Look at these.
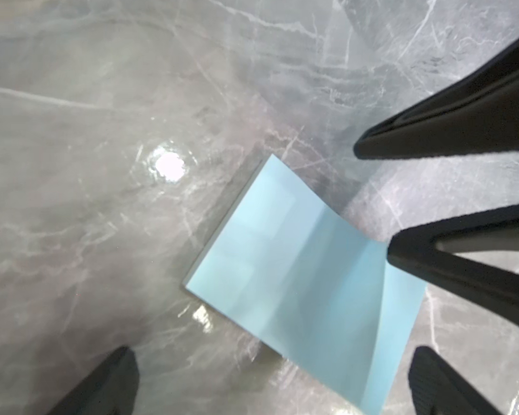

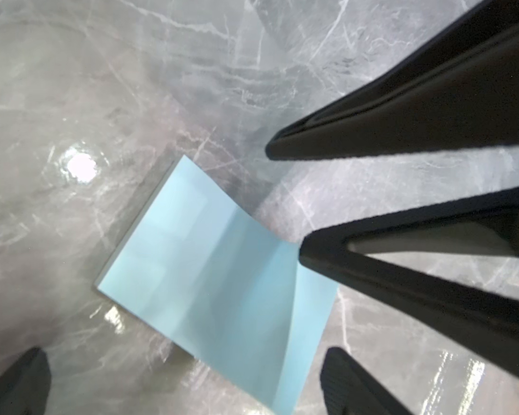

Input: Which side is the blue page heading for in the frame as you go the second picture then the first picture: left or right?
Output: right
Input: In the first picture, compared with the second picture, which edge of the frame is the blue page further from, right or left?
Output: left
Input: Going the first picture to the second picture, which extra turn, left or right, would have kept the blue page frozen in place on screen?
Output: left
